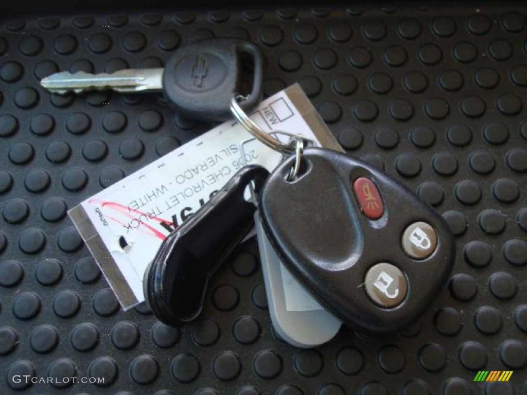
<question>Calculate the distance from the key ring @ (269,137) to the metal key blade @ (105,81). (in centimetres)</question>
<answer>6.7</answer>
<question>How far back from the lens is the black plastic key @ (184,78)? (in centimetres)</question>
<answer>36.1</answer>
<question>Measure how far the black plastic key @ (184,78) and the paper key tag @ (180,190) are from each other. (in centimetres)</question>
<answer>4.0</answer>
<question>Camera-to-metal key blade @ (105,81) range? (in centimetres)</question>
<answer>36.7</answer>
